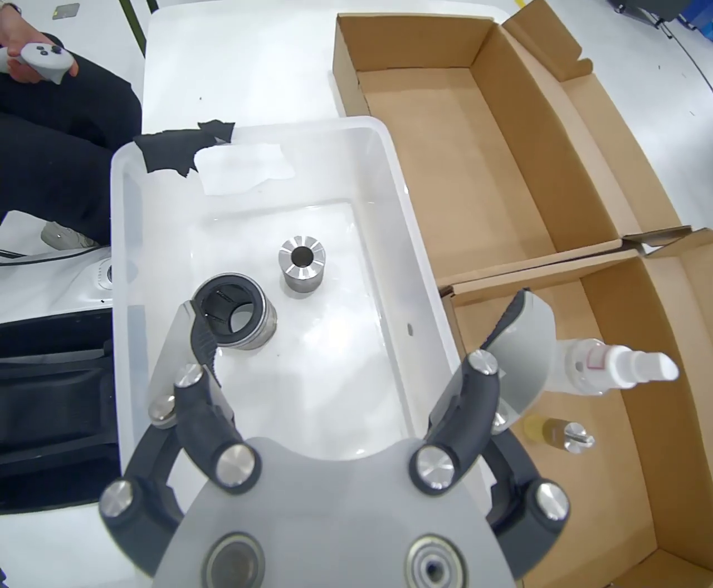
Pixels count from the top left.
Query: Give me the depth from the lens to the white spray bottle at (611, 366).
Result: 14.7 centimetres
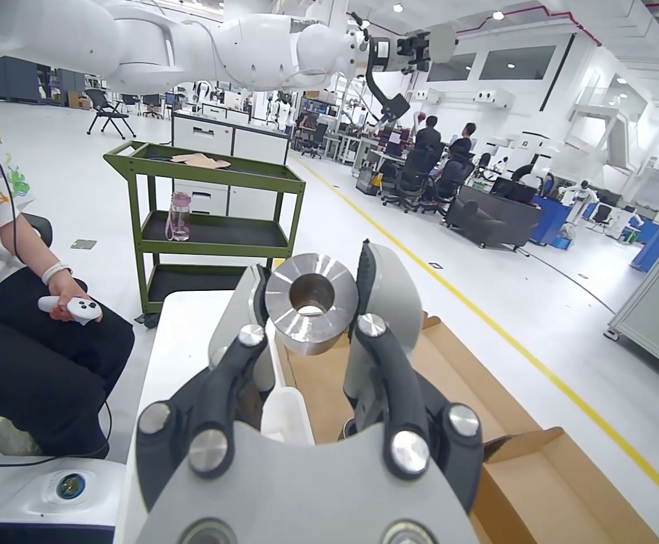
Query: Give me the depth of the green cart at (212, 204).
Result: 185.3 centimetres
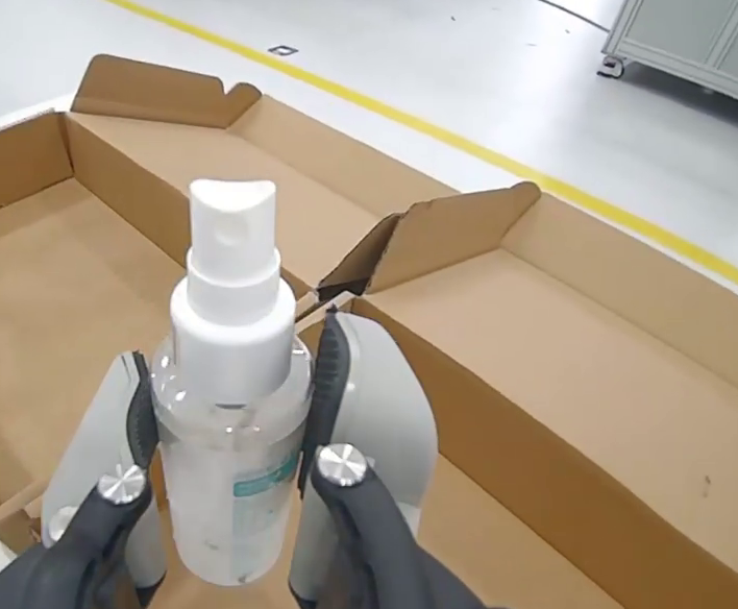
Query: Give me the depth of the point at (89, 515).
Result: 7.0 centimetres
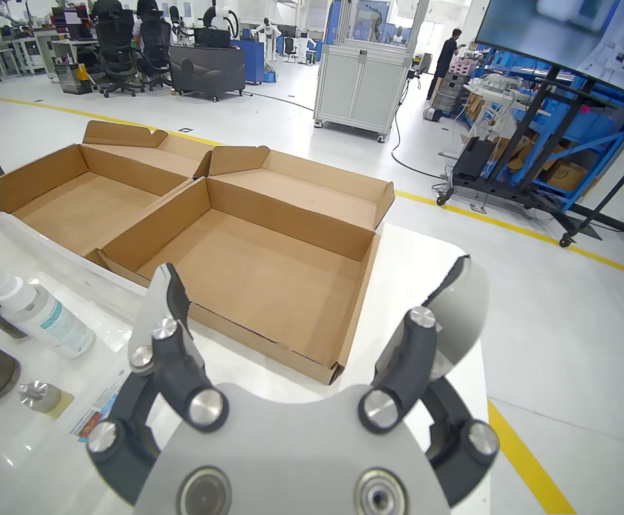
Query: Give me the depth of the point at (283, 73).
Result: 474.5 centimetres
